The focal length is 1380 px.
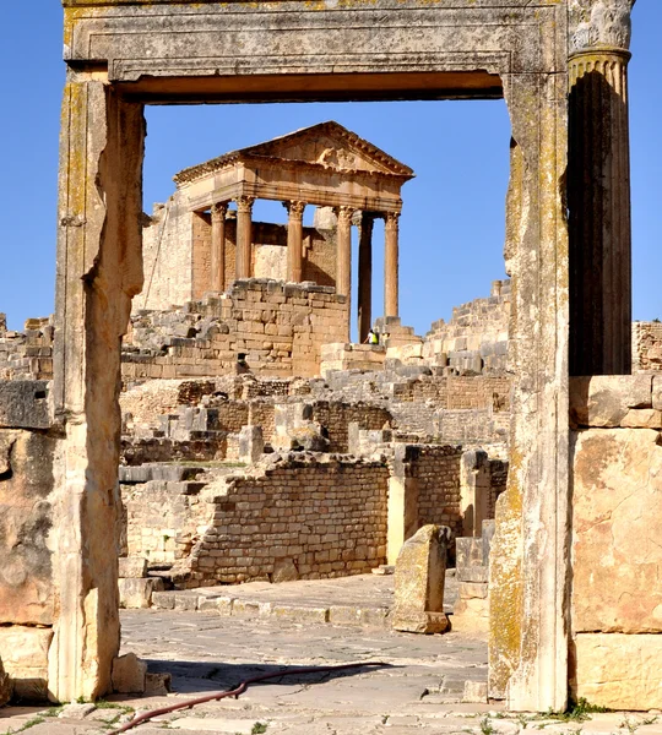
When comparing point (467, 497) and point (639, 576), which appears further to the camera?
point (467, 497)

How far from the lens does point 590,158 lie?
7.70m

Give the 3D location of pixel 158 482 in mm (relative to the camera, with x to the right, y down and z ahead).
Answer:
(-2128, 1416, 17016)

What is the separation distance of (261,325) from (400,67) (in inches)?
1027

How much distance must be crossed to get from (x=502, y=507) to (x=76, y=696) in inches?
97.8

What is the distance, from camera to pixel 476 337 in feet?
109

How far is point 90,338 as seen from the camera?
295 inches

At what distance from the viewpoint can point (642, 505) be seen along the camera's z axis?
7168 mm

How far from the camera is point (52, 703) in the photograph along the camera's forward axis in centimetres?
737

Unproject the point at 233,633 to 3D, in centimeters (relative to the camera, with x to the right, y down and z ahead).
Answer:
(-87, 238, 1227)

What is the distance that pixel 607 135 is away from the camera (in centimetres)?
767

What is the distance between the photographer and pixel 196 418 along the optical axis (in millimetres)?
23953

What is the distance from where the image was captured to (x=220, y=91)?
26.2ft

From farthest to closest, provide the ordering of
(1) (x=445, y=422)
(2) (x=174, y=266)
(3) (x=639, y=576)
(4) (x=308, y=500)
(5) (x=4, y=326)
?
(2) (x=174, y=266) → (5) (x=4, y=326) → (1) (x=445, y=422) → (4) (x=308, y=500) → (3) (x=639, y=576)

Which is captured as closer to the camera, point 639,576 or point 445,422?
point 639,576

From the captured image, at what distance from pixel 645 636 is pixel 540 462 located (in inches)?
41.5

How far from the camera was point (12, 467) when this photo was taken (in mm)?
7492

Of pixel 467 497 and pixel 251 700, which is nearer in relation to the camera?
pixel 251 700

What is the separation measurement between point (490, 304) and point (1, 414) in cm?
2791

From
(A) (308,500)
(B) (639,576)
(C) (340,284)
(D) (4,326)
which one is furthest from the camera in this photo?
(C) (340,284)

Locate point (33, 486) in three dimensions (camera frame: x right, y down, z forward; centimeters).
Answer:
(-162, 65, 750)

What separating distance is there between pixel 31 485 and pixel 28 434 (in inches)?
11.1

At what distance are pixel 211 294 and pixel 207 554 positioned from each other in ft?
60.9
